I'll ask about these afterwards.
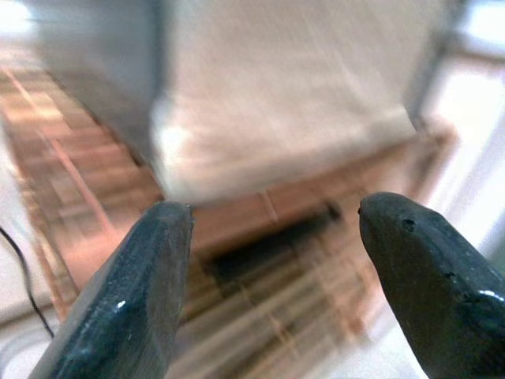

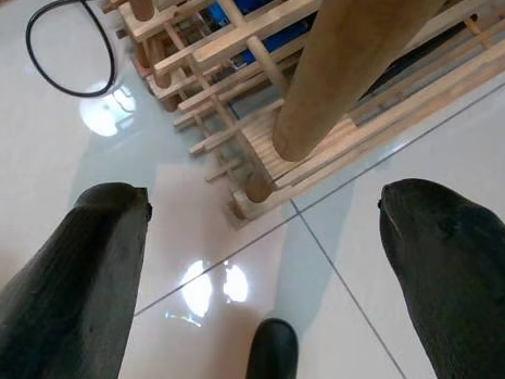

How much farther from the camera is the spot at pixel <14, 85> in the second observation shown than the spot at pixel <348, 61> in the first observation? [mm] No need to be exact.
439 mm

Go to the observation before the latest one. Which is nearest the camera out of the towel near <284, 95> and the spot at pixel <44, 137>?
The towel near <284, 95>

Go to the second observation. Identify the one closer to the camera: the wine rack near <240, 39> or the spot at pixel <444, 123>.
The wine rack near <240, 39>

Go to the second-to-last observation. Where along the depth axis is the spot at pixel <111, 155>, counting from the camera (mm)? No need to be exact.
296 mm

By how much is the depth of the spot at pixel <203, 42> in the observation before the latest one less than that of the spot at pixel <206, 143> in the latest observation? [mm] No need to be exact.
436 mm

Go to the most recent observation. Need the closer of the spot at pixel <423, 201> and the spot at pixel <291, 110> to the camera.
The spot at pixel <423, 201>

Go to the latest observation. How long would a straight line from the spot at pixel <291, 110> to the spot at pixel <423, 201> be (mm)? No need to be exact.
95 mm

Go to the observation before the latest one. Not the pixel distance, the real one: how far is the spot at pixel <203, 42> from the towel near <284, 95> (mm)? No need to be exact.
75 mm

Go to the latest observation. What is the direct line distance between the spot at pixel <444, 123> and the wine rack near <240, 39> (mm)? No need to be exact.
612 mm

